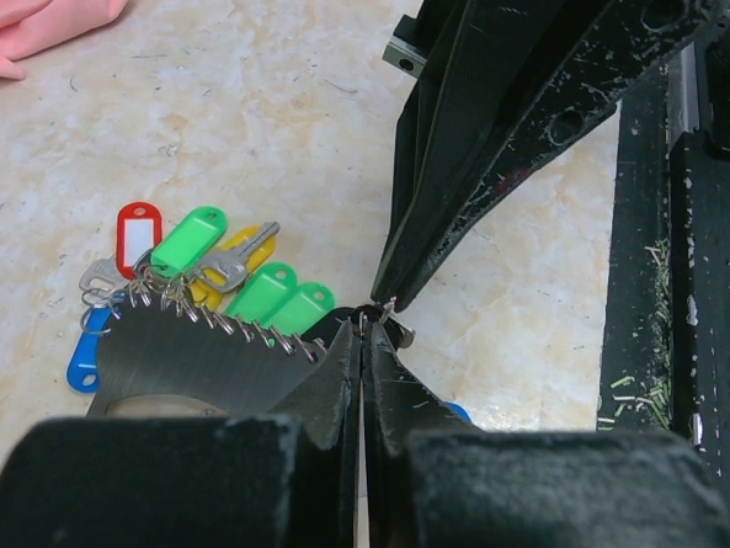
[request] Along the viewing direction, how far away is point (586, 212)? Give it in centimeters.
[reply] That's 28.1 cm.
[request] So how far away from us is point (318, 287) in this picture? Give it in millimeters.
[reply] Around 241 mm.
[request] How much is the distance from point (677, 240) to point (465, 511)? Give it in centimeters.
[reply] approx 31.1 cm
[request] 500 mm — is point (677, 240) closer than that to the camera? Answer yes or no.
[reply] yes
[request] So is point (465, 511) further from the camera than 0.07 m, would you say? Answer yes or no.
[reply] no
